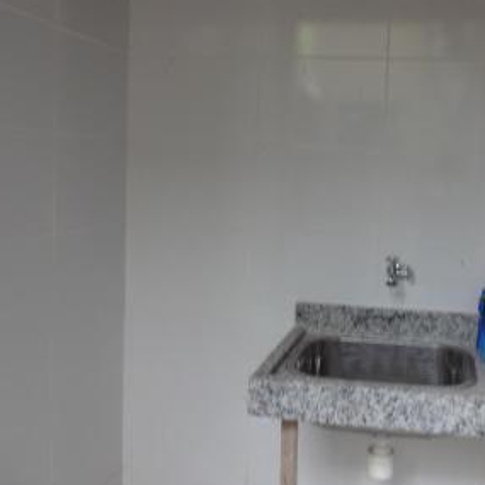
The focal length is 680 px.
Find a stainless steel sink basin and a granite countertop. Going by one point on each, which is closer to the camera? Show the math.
Stainless steel sink basin: at (387, 363), depth ≈ 186.6 cm
Granite countertop: at (402, 402), depth ≈ 143.0 cm
Depths: 143.0 < 186.6
Closer to the camera: granite countertop
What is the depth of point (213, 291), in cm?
197.9
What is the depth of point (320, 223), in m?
1.918
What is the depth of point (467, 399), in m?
1.416
